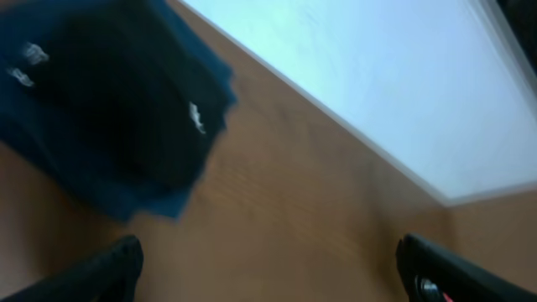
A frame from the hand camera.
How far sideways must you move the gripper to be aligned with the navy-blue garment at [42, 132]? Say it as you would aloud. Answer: Left twenty-one centimetres
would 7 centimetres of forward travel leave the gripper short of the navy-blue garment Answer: Yes
